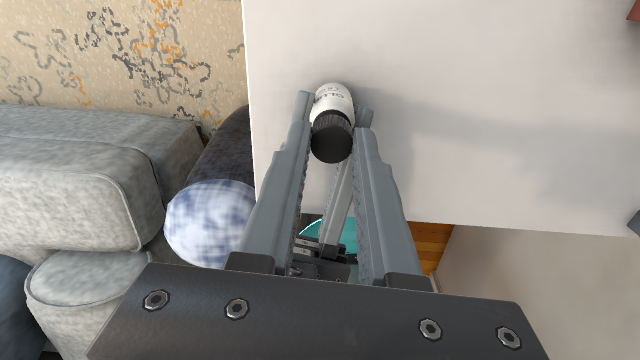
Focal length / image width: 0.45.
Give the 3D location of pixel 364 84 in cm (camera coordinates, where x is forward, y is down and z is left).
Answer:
(21.3, -6.9, -3.2)

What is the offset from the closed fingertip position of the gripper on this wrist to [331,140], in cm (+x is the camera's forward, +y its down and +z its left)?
(-1.0, 0.3, 0.0)

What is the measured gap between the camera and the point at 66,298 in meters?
0.590

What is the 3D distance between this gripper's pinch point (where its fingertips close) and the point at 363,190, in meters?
0.062

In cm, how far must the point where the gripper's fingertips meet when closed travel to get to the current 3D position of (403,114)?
8.5

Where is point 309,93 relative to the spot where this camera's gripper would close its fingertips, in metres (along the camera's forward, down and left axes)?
(0.017, -0.030, 0.013)

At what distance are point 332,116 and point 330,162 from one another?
0.025 metres

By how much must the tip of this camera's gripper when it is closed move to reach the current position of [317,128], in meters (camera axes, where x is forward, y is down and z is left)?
(-0.010, -0.004, 0.008)

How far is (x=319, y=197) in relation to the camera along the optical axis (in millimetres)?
270

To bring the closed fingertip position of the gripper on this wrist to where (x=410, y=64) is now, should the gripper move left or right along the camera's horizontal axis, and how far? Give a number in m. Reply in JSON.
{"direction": "right", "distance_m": 0.056}

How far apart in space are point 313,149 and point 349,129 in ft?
0.073

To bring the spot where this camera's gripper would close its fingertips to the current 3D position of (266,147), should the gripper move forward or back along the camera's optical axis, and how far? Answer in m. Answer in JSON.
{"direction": "forward", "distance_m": 0.078}

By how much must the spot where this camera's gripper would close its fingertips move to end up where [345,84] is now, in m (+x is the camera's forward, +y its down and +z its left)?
(0.047, -0.045, -0.012)

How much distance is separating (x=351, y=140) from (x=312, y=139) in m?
0.021

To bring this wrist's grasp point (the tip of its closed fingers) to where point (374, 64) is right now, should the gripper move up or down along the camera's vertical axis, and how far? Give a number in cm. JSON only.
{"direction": "up", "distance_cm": 5.6}

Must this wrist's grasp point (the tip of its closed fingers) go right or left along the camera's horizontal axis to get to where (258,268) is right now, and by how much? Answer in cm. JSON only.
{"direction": "left", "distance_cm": 2.2}

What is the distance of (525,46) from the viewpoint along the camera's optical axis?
19.5 centimetres

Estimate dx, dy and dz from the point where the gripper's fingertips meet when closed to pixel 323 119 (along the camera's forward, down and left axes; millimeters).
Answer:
(-4, -10, 5)

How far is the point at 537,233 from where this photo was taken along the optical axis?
756 millimetres

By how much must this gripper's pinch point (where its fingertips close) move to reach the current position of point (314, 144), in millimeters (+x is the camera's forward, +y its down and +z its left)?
(-8, 5, 9)
